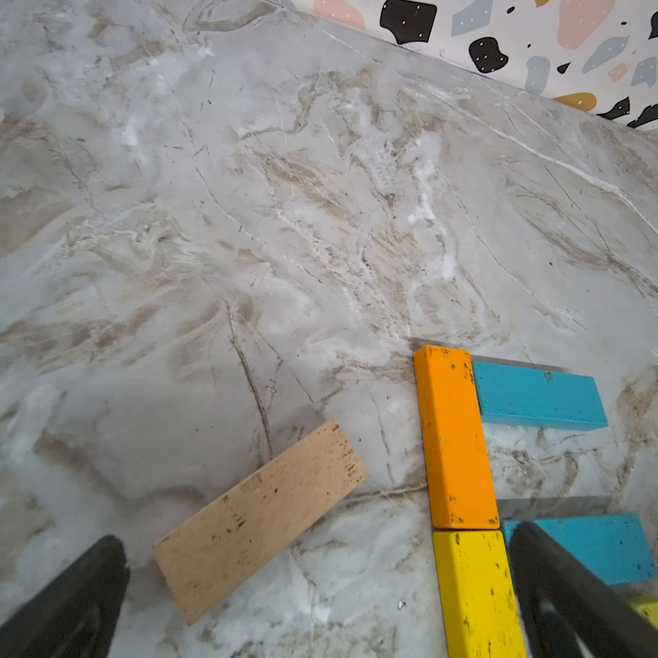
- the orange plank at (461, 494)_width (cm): 3.2
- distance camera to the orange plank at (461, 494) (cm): 17.7
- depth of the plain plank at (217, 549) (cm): 14.1
